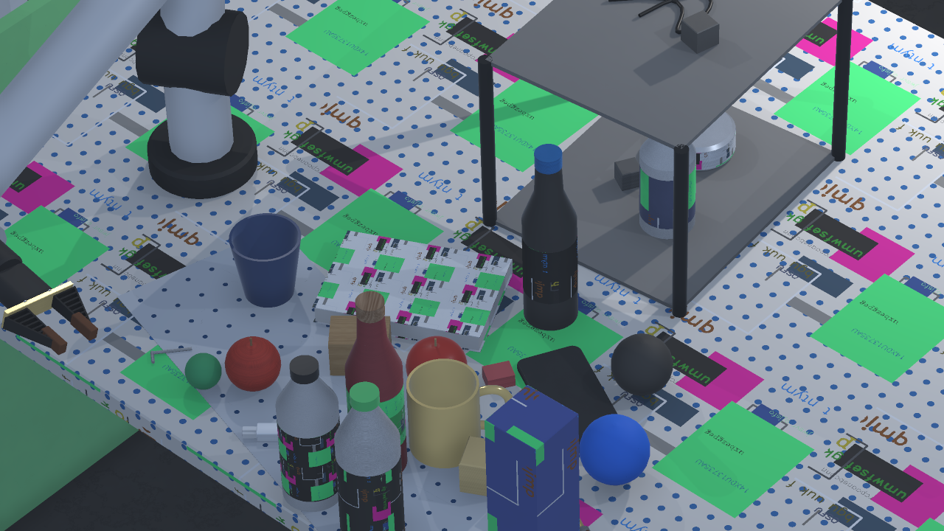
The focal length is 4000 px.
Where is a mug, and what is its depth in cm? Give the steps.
Location: (445, 410)
Endpoints: (410, 450), (473, 369)
Apparent size = sqrt((473 - 410)^2 + (450 - 369)^2) = 103 px
True size ≈ 10.9 cm
Distance = focal length * true size / apparent size = 4000 * 10.9 / 103 = 423.3 cm
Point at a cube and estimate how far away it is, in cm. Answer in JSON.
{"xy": [627, 173], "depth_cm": 451.7}
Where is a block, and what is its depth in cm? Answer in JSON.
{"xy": [498, 375], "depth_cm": 430.2}
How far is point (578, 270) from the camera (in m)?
4.445
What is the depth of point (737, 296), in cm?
440.7
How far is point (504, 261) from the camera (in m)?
4.424
